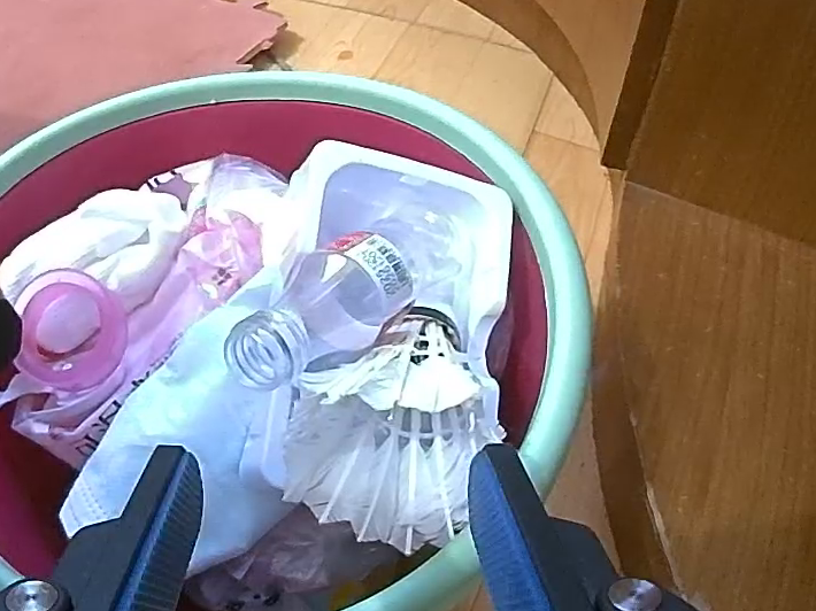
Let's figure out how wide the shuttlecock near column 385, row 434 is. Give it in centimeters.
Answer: 5.9cm
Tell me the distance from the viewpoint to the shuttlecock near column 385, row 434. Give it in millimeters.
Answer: 183mm
